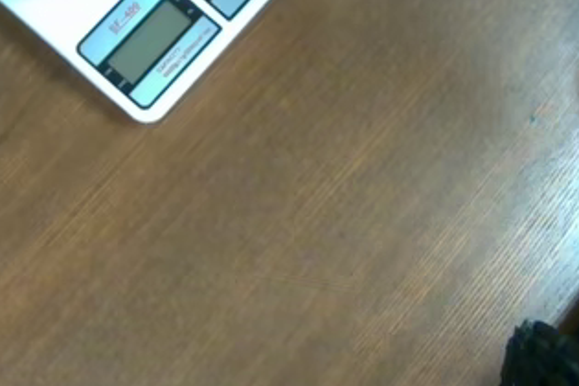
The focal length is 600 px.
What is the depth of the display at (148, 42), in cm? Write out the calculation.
Physical span ≈ 5.1 cm
Edges: (120, 73), (179, 10)
Span in the image = √((179 - 120)² + (73 - 10)²) = 86 px
Depth = focal length · physical span / span in the image = 600 · 5.1 / 86 = 35.6 cm
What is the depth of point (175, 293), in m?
0.338
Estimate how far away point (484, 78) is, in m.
0.367
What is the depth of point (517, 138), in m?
0.360
